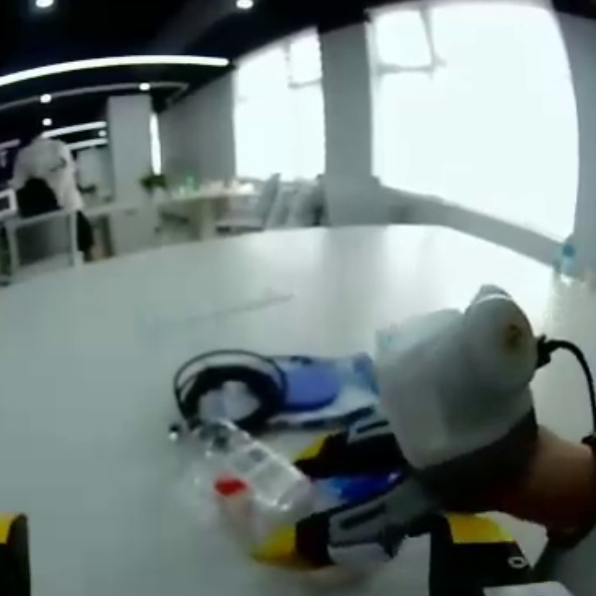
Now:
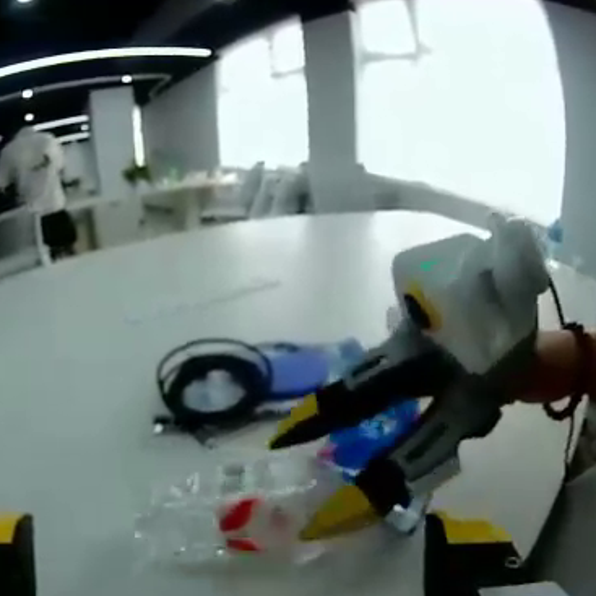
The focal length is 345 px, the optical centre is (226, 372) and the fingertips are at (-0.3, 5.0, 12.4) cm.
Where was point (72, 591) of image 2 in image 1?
[77, 594]
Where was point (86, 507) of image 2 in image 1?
[99, 511]
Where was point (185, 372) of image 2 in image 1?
[202, 382]
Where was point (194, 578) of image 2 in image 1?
[205, 585]
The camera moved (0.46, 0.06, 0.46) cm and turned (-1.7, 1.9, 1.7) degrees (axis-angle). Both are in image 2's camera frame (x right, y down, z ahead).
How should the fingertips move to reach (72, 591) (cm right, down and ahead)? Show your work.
In image 1: (77, 594)
Lens distortion: too large to triangulate
Estimated depth ≈ 19.2 cm
Right of the camera ≈ -11.0 cm
Down from the camera ≈ 15.7 cm
Offset = (right, down, depth) - fingertips = (-11.0, 15.7, 19.2) - (-0.3, 5.0, 12.4) = (-10.7, 10.7, 6.8) cm
If I closed now, would that point be between the fingertips? no
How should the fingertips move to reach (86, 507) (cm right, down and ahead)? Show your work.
In image 1: (99, 511)
Lens distortion: too large to triangulate
Estimated depth ≈ 25.6 cm
Right of the camera ≈ -11.6 cm
Down from the camera ≈ 11.3 cm
Offset = (right, down, depth) - fingertips = (-11.6, 11.3, 25.6) - (-0.3, 5.0, 12.4) = (-11.3, 6.3, 13.2) cm
If I closed now, would that point be between the fingertips? no
